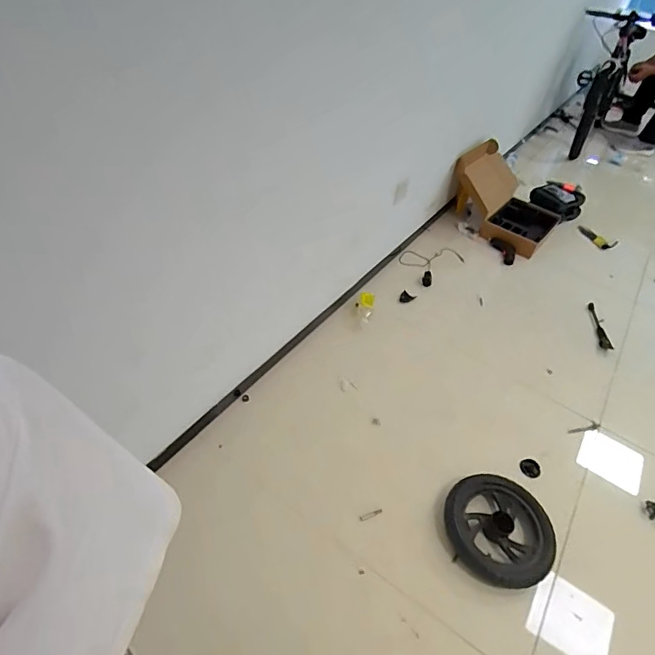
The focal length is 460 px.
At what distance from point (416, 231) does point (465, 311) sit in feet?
1.694

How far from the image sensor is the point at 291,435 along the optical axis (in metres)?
1.297

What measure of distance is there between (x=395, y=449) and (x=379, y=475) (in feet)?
0.311

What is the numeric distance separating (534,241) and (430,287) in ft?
2.041

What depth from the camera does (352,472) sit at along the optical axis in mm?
1225

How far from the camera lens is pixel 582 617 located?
1.024 m

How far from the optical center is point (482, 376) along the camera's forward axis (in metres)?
1.525

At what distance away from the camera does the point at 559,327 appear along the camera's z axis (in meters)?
1.758

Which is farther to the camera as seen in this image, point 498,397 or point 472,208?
point 472,208

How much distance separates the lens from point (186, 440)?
1191mm

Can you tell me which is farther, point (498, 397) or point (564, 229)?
point (564, 229)

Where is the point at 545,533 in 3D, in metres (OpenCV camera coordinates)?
(0.529, 0.500, 1.110)

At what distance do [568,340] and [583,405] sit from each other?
0.312 metres

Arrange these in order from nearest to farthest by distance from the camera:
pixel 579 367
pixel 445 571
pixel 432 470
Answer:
pixel 445 571
pixel 432 470
pixel 579 367

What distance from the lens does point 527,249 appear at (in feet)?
6.739

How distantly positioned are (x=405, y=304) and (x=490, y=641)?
1070mm

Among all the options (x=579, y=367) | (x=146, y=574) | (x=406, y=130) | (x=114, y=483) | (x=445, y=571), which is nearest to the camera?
(x=114, y=483)

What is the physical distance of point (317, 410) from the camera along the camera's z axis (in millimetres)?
1359

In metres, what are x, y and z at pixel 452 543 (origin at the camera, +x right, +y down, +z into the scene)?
(0.300, 0.518, 1.097)

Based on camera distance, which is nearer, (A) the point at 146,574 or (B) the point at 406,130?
(A) the point at 146,574

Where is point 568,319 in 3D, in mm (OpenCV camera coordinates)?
(945, -32, 1795)

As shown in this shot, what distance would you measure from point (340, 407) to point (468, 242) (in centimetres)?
119.4

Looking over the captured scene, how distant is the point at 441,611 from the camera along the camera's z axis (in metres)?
1.015
